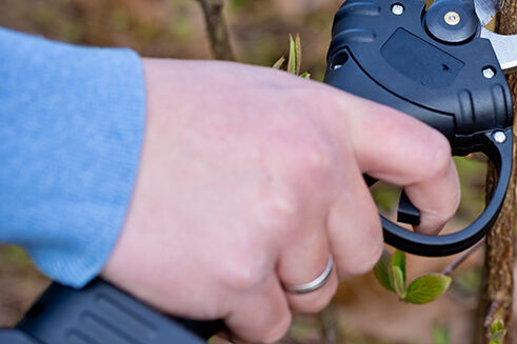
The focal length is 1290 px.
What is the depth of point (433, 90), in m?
0.494
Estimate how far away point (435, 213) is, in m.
0.502
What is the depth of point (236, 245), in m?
0.462
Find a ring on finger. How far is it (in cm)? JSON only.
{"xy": [315, 281], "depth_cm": 49.3}
